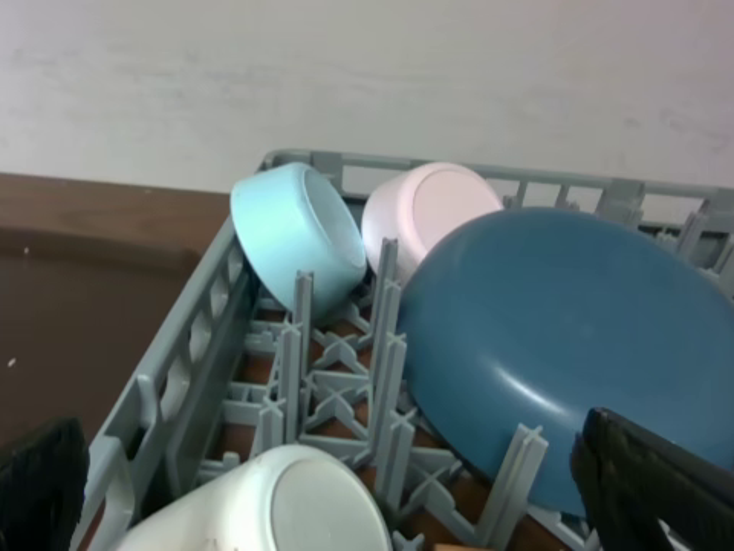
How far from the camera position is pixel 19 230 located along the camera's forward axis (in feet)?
1.489

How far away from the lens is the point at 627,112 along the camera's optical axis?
1.835ft

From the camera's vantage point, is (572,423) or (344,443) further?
(344,443)

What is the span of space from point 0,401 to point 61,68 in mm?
417

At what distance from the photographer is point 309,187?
0.343 meters

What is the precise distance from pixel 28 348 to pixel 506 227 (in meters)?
0.338

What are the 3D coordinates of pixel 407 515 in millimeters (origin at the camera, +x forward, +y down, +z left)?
(258, 123, -20)

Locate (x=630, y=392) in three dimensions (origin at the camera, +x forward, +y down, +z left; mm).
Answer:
(238, 54, -120)

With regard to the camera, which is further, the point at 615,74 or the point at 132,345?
the point at 615,74

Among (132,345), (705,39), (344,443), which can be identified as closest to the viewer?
(344,443)

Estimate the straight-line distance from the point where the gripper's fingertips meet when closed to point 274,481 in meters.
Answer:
0.060

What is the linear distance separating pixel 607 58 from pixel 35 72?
631 millimetres

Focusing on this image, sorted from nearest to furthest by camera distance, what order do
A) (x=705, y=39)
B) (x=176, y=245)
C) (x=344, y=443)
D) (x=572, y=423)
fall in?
(x=572, y=423), (x=344, y=443), (x=176, y=245), (x=705, y=39)

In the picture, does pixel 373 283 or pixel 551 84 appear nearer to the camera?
pixel 373 283

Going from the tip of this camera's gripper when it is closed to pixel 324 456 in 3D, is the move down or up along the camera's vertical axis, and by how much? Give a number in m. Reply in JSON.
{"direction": "down", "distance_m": 0.025}

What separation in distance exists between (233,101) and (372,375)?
379mm

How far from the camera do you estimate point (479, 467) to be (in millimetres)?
257

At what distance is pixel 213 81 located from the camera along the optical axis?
54.2cm

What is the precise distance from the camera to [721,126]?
0.567 metres

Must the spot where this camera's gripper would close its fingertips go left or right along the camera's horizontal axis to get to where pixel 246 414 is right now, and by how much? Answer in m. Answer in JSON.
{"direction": "left", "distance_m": 0.065}

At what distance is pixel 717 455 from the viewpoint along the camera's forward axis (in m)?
0.236

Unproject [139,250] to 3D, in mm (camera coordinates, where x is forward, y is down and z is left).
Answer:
(452, -24, 215)

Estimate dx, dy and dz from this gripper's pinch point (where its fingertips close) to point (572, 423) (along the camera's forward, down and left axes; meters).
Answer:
(0.135, 0.032, -0.100)

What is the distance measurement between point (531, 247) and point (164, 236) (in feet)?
1.196

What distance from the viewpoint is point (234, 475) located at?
0.497 ft

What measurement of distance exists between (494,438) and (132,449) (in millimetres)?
163

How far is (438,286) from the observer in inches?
11.07
